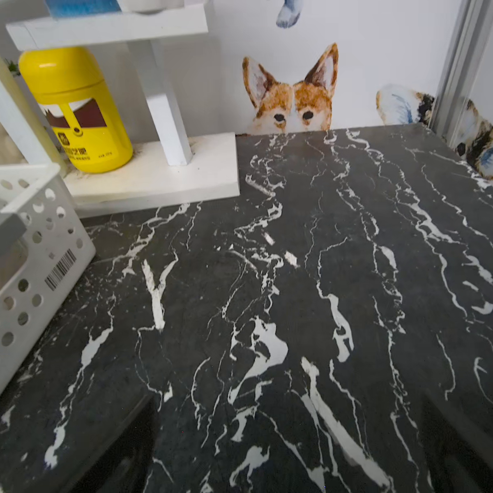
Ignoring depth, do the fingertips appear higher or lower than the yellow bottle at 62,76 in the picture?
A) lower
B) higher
A) lower
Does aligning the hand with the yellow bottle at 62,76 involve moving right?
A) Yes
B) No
B) No
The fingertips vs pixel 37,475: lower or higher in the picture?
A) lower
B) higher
B) higher
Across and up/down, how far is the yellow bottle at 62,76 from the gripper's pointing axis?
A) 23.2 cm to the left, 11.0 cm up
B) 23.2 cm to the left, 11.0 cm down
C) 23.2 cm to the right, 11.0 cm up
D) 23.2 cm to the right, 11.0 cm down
A) 23.2 cm to the left, 11.0 cm up
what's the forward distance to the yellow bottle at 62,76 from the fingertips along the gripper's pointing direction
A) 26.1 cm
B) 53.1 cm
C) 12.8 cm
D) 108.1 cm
A) 26.1 cm
